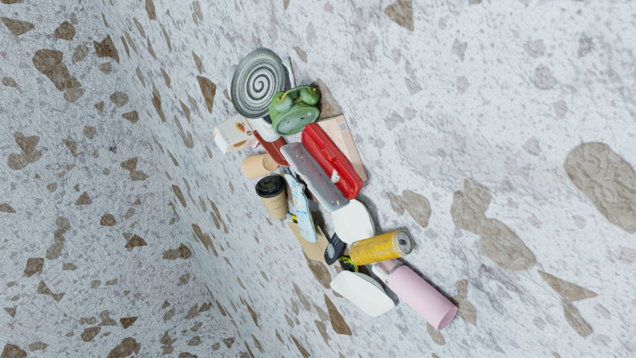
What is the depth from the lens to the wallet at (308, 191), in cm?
121.5
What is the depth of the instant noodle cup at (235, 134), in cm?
138.5
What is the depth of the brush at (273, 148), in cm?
127.6
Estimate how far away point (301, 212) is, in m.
1.263
